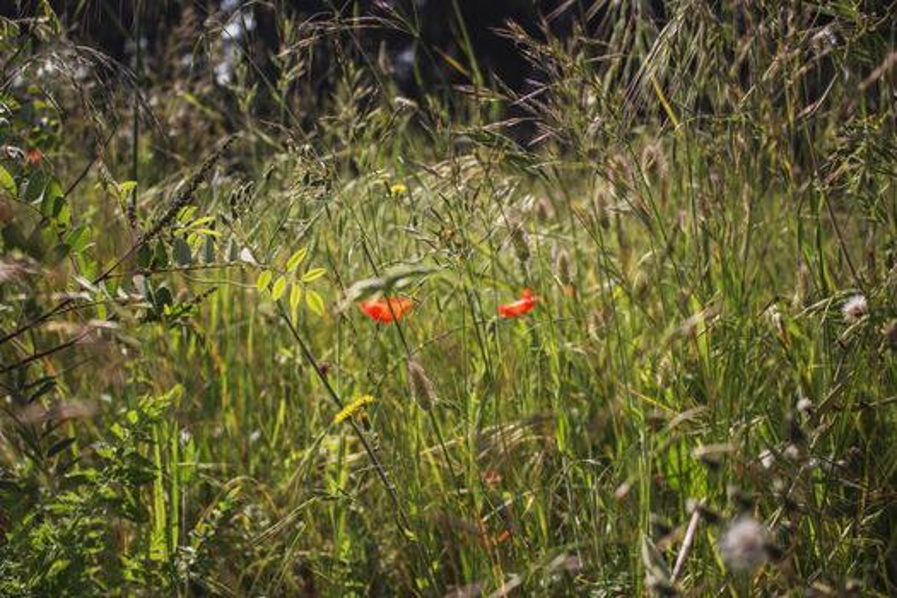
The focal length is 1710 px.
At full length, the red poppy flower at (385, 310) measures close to 5 cm.
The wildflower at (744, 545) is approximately 3 cm in width.
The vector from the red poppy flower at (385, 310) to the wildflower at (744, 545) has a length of 55 cm.
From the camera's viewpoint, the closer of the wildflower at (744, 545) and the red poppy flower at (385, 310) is the wildflower.
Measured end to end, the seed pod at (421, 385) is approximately 4 cm.
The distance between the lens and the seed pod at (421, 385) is 138 cm.
